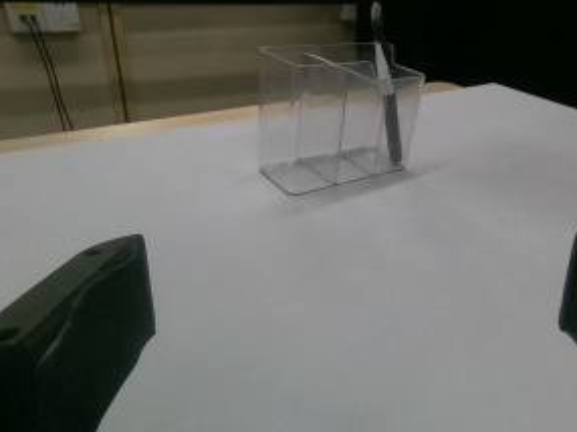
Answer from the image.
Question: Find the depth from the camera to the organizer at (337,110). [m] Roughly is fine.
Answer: 0.32 meters

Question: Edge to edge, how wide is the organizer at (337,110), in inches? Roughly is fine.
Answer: 5 inches

